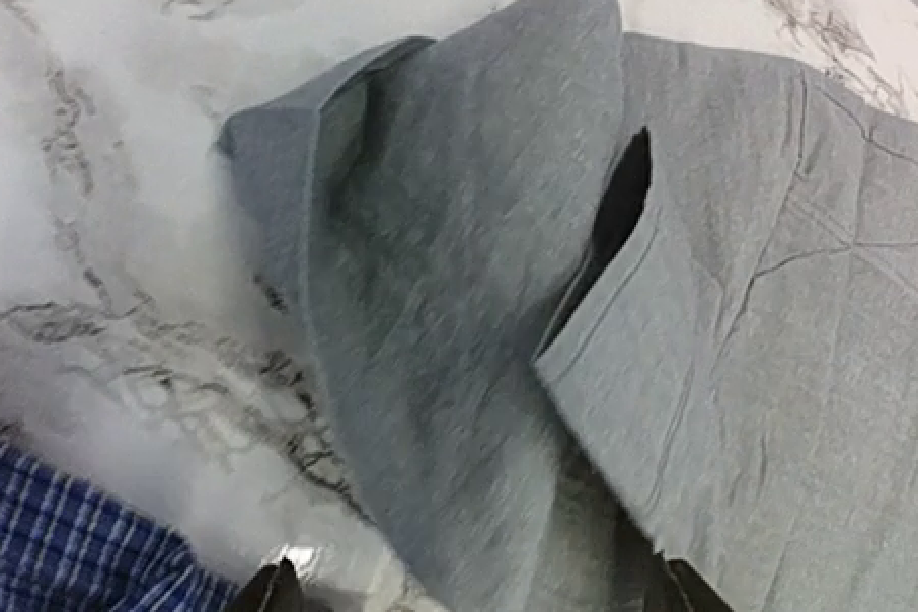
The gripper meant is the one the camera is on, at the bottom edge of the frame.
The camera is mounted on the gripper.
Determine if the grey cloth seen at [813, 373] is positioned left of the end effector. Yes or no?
no
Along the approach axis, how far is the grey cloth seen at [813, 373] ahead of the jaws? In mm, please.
149
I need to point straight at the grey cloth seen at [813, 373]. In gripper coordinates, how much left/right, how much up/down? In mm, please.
142 to the right, then 68 down
